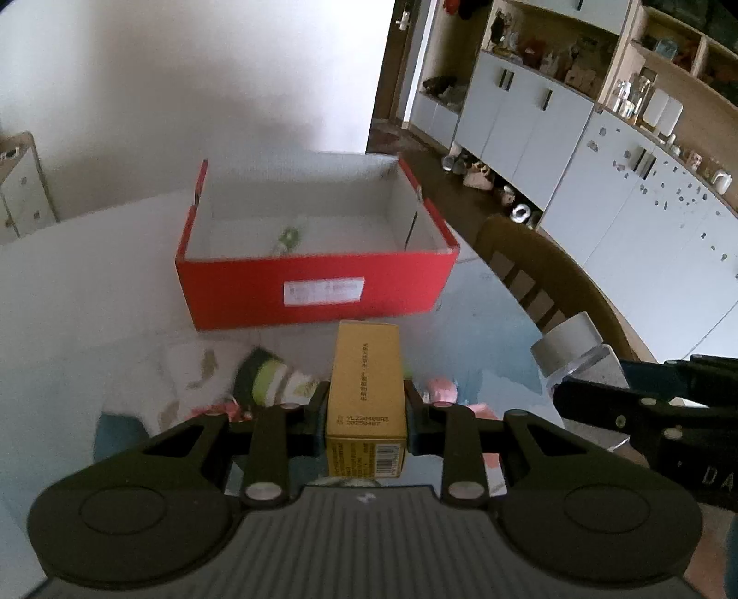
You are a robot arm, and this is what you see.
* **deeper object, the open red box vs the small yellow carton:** open red box
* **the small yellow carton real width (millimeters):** 26
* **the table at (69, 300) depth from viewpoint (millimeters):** 324
